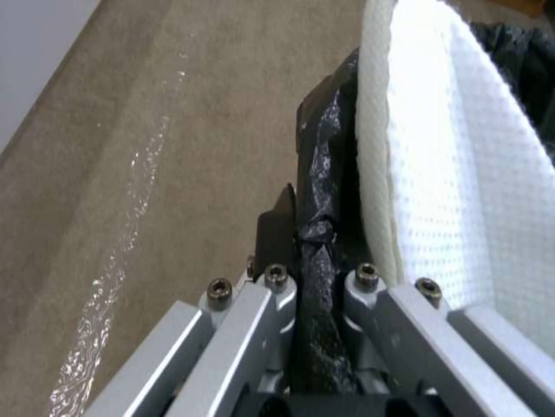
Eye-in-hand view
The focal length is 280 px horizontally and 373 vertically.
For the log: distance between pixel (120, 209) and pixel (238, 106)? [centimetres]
Roughly 31.4 centimetres in a straight line.
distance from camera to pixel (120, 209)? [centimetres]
That's 52.4 centimetres.
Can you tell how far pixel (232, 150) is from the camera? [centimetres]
Maybe 62.9 centimetres.
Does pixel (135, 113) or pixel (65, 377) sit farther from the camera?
Pixel (135, 113) is the farther one.
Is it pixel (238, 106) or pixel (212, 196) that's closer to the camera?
That's pixel (212, 196).
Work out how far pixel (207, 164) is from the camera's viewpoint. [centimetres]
Roughly 60.1 centimetres.
